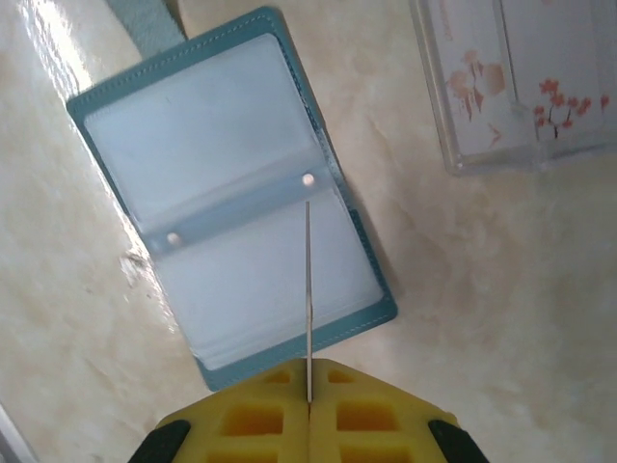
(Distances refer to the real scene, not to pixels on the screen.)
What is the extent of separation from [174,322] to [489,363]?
7.02 inches

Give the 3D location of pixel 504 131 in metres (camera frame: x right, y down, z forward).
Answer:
(0.087, -0.046, 0.166)

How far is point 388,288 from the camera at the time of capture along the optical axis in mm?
202

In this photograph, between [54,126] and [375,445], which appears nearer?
[375,445]

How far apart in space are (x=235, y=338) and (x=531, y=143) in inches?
6.61

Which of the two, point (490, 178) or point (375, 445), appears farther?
point (490, 178)

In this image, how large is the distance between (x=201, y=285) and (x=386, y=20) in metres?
0.155

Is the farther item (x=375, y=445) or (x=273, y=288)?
(x=273, y=288)

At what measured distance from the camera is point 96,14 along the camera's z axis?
16.7cm

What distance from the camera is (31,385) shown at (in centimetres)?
20.8

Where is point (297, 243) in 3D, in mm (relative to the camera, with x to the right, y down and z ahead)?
(-6, 4, 193)

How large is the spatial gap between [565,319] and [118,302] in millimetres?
246

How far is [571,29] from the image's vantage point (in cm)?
13.5

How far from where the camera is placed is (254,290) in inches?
7.83

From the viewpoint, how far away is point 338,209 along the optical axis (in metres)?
0.184

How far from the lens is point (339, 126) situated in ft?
0.599

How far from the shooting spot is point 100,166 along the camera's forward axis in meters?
0.176
